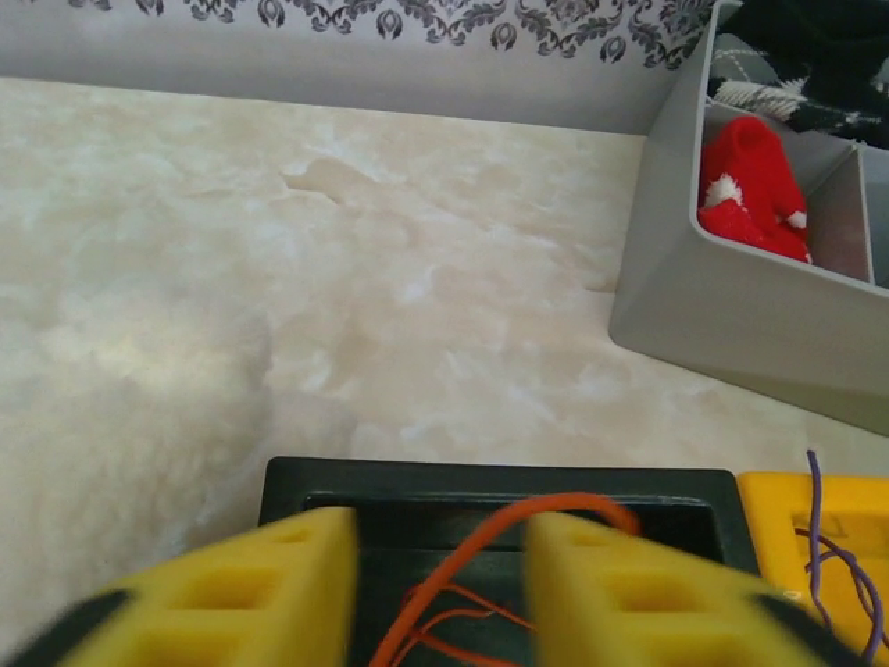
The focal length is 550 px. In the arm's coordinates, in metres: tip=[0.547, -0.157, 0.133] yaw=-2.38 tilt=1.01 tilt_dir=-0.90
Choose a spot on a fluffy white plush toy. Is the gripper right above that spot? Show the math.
Fluffy white plush toy: pixel (136, 402)
Where the gripper would land: (390, 602)
Error right in the image ≈ -0.103 m
Error up in the image ≈ 0.068 m
Image right, in the arm's axes = (cos(yaw), sin(yaw)) = (cos(-2.38), sin(-2.38)) = (-0.724, -0.690)
Image up, in the arm's axes = (-sin(yaw), cos(yaw)) = (0.690, -0.724)
Move = error right × image right + error up × image up = -0.103 × (-0.724, -0.690) + 0.068 × (0.690, -0.724) = (0.121, 0.022) m
Target = tip + move = (0.547, -0.157) + (0.121, 0.022) = (0.668, -0.135) m
Distance to move = √(0.121² + 0.022²) = 0.123 m
Lined up (within 0.02 m)? 0.123 ≥ 0.02, so no
